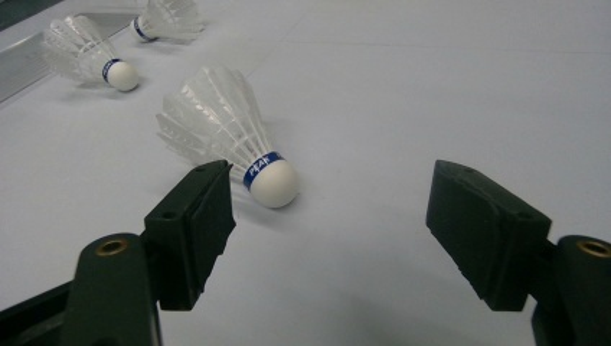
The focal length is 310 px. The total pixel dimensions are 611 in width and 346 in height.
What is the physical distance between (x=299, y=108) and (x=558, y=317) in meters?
0.193

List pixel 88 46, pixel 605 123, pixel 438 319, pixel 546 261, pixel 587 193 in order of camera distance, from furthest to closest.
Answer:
pixel 88 46 → pixel 605 123 → pixel 587 193 → pixel 438 319 → pixel 546 261

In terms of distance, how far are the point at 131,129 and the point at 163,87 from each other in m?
0.059

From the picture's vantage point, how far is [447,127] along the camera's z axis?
7.57 inches

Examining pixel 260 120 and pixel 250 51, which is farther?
pixel 250 51

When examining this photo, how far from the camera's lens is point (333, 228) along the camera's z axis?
0.157 meters

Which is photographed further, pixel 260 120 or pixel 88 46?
pixel 88 46

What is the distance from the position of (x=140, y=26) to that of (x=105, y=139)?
0.178 m

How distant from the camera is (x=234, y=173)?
0.166 m

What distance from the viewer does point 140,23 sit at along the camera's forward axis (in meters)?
0.350

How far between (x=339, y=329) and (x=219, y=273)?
0.062m

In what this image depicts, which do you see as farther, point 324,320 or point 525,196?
point 525,196

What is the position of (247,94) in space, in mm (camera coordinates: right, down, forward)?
(-32, -44, 175)

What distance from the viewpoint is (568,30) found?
0.244 m

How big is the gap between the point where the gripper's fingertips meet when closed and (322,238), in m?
0.049

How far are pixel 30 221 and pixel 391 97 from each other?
0.814 ft

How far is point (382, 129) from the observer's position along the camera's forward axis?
200 millimetres

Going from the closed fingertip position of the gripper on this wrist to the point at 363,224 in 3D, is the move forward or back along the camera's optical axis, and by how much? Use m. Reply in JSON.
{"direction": "forward", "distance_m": 0.043}

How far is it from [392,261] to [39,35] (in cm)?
57.0

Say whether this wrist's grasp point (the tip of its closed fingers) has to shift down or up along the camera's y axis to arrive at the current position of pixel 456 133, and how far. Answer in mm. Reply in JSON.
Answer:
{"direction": "up", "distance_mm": 30}

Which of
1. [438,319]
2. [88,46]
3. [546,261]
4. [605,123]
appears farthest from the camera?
[88,46]

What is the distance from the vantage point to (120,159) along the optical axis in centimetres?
22.3

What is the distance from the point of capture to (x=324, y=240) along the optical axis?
0.501ft

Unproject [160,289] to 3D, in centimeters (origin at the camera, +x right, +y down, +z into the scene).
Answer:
(-3.3, 2.6, 7.1)

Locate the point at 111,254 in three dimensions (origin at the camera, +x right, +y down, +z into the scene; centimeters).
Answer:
(-3.9, 1.6, 6.3)

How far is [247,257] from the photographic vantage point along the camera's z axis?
0.502ft

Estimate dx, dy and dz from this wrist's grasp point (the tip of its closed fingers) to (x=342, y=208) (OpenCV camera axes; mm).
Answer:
(11, 12, 52)
